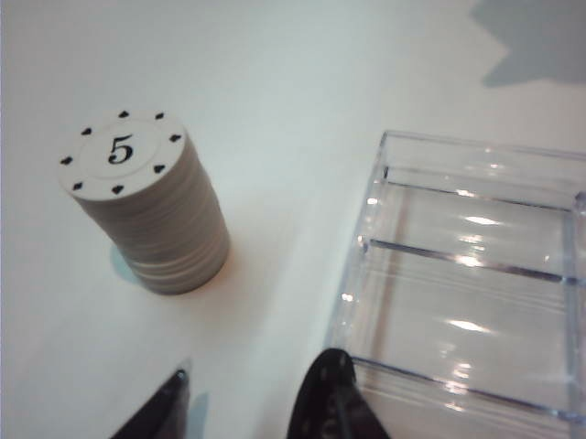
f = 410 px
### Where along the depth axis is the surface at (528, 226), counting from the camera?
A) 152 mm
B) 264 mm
A

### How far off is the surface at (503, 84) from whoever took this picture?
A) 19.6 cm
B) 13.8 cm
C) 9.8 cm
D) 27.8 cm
A

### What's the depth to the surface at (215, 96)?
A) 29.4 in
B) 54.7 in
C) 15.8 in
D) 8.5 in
D

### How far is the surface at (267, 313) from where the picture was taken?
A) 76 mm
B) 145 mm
B

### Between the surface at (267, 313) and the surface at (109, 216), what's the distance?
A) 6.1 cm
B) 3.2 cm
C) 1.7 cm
A

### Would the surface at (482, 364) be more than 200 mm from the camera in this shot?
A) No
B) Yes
A

